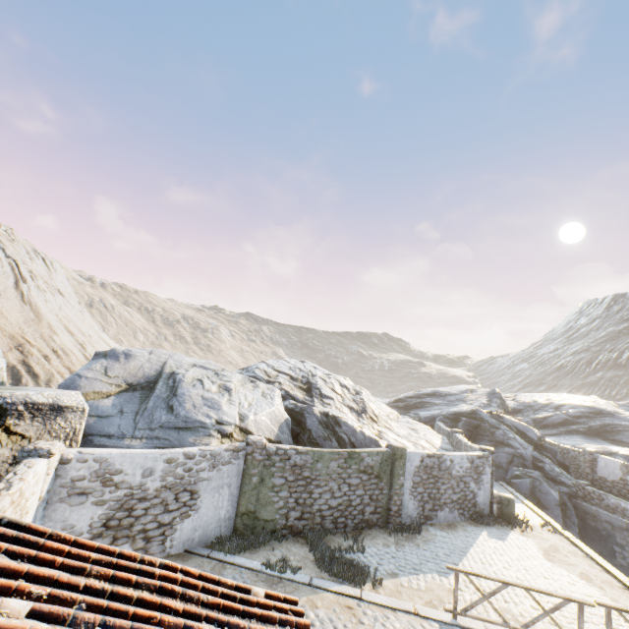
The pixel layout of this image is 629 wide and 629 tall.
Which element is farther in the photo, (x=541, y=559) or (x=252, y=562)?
(x=541, y=559)

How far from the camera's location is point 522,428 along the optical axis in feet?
81.5

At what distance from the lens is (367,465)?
12.9 m

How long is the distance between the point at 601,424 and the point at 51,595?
40.0 metres

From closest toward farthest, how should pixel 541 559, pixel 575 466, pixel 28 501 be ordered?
pixel 28 501 < pixel 541 559 < pixel 575 466

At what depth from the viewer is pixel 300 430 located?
15531 mm

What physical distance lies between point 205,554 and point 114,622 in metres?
8.82

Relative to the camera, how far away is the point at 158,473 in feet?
30.4

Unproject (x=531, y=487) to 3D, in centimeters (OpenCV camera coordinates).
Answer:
(1431, 1145, 2077)

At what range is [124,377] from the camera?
1381cm

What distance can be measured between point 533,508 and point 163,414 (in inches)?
779

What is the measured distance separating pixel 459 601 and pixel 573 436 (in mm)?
27029

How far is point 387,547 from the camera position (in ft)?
37.4

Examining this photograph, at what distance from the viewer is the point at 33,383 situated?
73.5 feet

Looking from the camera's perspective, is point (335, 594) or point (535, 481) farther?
point (535, 481)

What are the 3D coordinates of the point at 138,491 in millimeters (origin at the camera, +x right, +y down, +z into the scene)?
(-4991, 5019, 8898)

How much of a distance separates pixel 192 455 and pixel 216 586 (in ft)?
23.9

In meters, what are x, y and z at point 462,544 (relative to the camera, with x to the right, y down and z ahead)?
(5.82, 9.06, 12.37)

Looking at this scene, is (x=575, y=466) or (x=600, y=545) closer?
(x=600, y=545)

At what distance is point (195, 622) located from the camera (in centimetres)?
277

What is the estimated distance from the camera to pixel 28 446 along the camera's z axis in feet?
24.4

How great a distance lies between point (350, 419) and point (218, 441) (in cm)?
832

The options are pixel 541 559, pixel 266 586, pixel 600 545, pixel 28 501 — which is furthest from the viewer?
pixel 600 545
